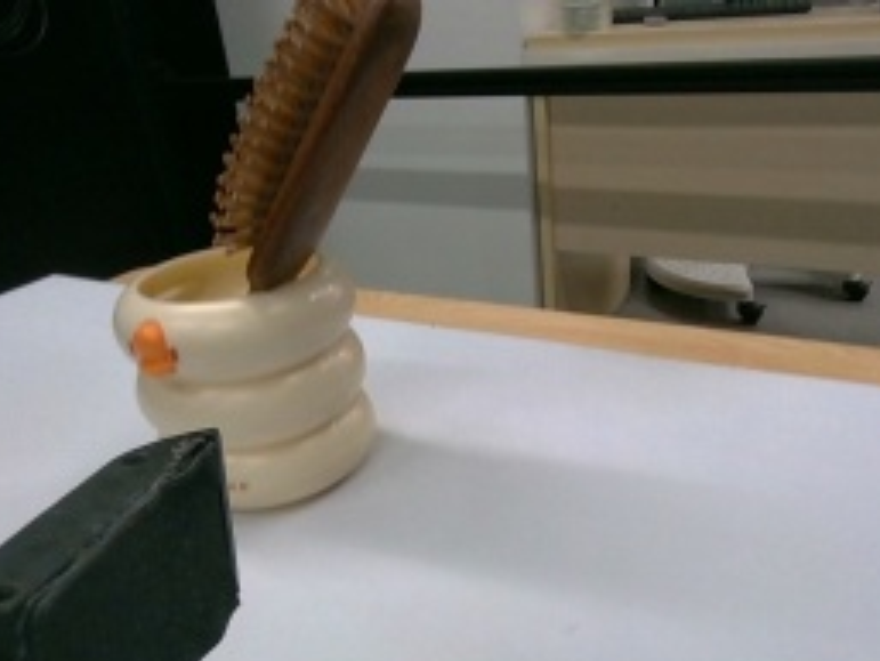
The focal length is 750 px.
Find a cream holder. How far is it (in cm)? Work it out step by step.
Position in the image: (248, 354)
Edges: (138, 394), (365, 359)
Size in pixels = sqrt((365 - 138)^2 + (394 - 359)^2) = 230 px
Physical size ≈ 9.7 cm
Depth = focal length * physical size / size in pixels = 750 * 9.7 / 230 = 31.6 cm
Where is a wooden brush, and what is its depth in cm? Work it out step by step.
Position in the image: (327, 80)
Edges: (249, 103), (360, 157)
Size in pixels = sqrt((360 - 249)^2 + (157 - 103)^2) = 123 px
Physical size ≈ 4.4 cm
Depth = focal length * physical size / size in pixels = 750 * 4.4 / 123 = 26.8 cm
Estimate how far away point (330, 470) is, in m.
0.340
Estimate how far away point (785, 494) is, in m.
0.322
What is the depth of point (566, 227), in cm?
156.4
